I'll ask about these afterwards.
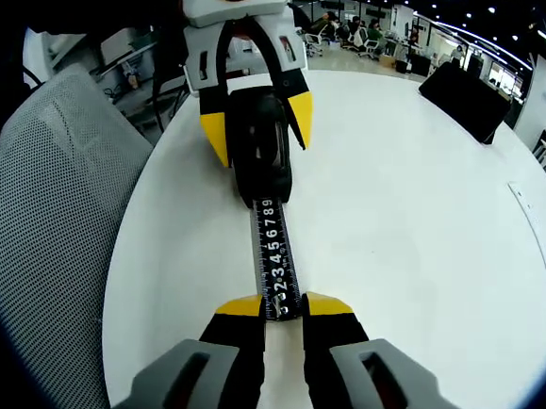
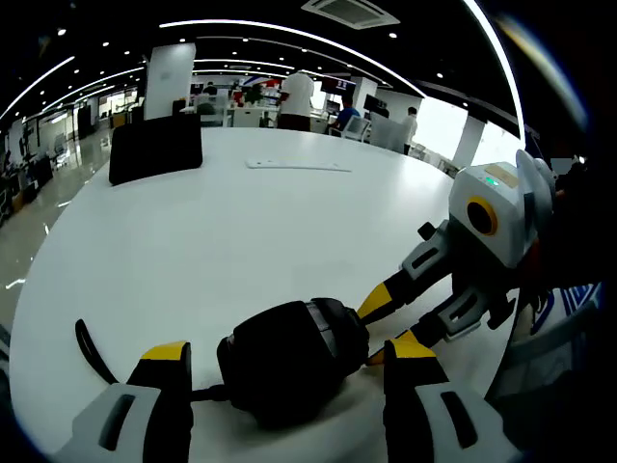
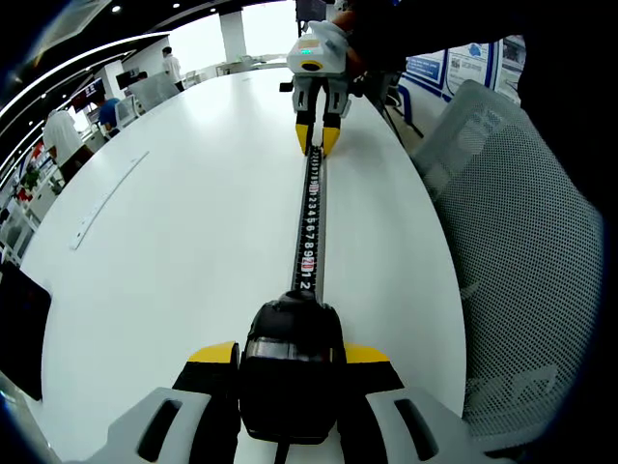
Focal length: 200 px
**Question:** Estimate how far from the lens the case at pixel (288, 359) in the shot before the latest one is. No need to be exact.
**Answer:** approximately 71 millimetres

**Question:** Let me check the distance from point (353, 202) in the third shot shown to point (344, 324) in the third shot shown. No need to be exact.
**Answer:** approximately 141 millimetres

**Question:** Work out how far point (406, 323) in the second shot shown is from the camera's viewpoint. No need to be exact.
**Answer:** approximately 184 millimetres

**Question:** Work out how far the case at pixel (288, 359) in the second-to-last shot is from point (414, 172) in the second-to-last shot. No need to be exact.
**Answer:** approximately 857 millimetres

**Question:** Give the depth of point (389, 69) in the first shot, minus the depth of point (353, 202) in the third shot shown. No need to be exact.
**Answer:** 2459 millimetres

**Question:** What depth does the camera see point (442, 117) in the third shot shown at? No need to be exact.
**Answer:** approximately 223 millimetres

